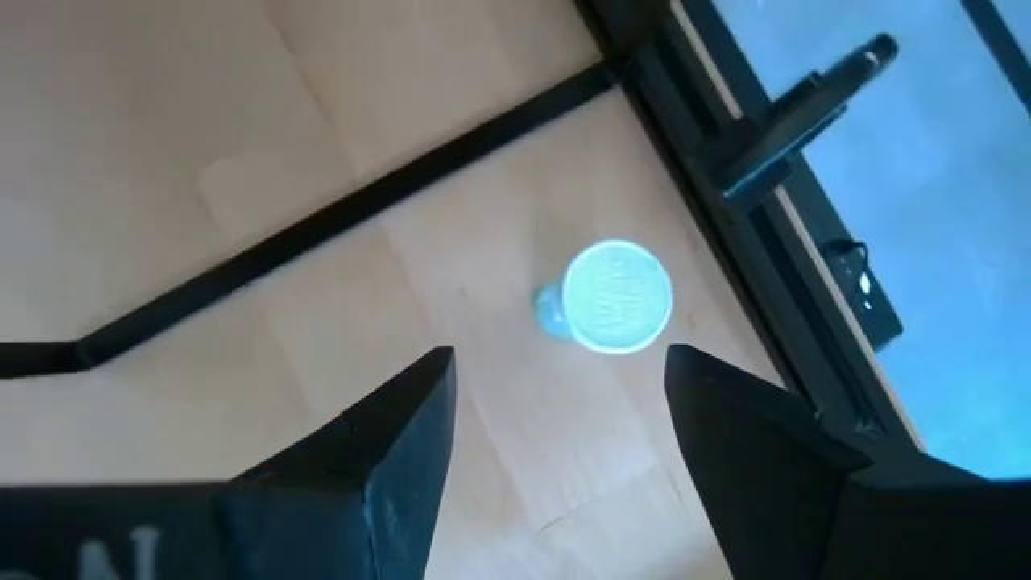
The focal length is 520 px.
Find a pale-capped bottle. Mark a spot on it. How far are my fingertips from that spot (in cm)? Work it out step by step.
Where the fingertips would meet: pixel (563, 375), depth ≈ 10.9 cm
Pale-capped bottle: pixel (612, 298), depth ≈ 11.9 cm
Ahead = object depth − fingertip depth = 11.9 − 10.9 = 1.0 cm
Right of the fingertips ≈ 1.2 cm
Down from the fingertips ≈ -1.6 cm
Total distance = √(ahead² + right² + down²) = √(1.0² + 1.2² + (-1.6)²) = 2.2 cm
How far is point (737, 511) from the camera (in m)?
0.079
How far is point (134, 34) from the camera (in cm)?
17.5
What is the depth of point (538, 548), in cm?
17.4
